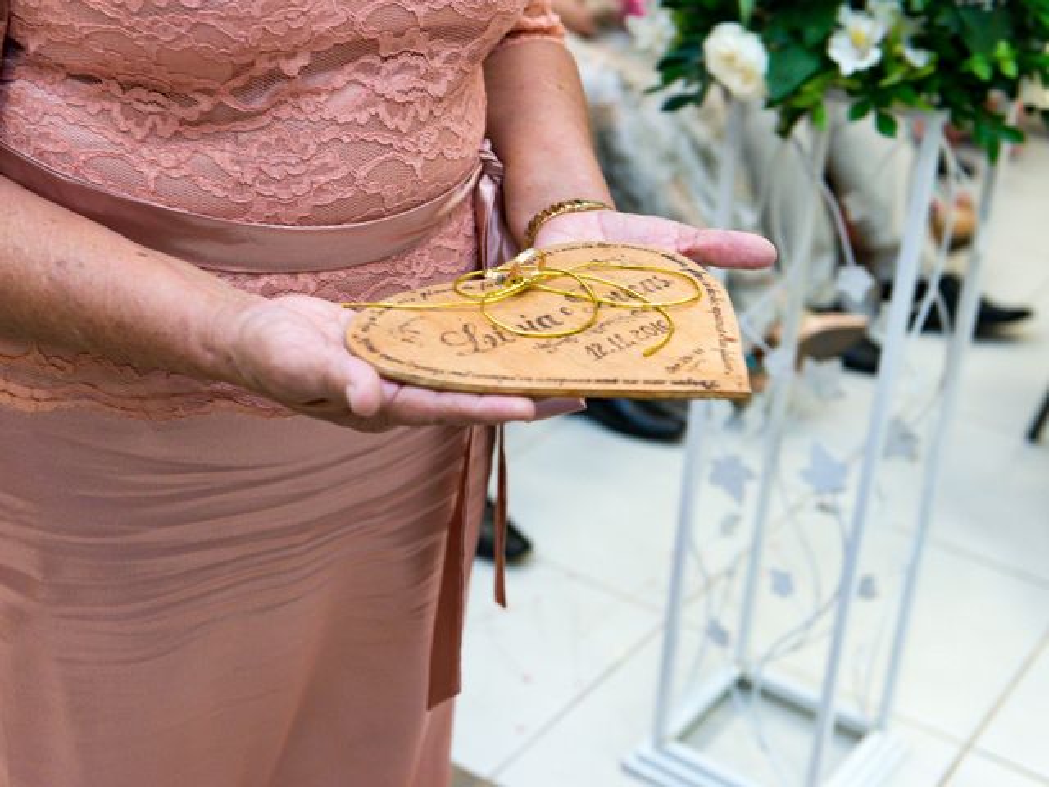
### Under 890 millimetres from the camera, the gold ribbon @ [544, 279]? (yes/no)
no

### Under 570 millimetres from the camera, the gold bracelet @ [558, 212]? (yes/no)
no

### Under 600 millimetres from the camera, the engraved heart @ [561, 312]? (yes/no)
no

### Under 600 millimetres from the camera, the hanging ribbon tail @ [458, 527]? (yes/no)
no

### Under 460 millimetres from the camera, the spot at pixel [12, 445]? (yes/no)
no

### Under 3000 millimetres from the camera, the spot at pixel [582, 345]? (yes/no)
yes

